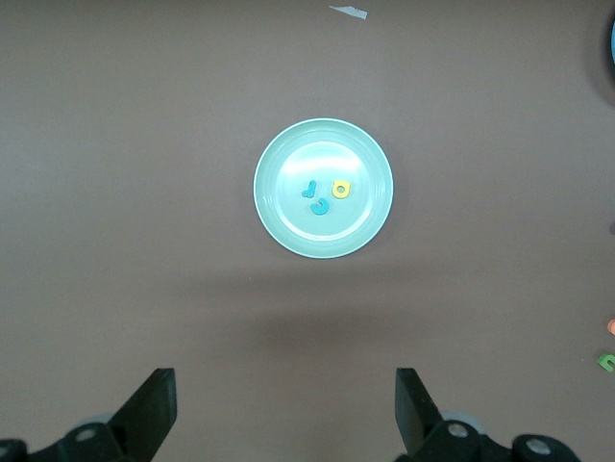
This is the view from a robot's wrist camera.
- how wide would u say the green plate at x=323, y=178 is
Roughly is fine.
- Approx. 8 inches
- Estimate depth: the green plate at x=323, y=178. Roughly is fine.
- Approx. 22 inches
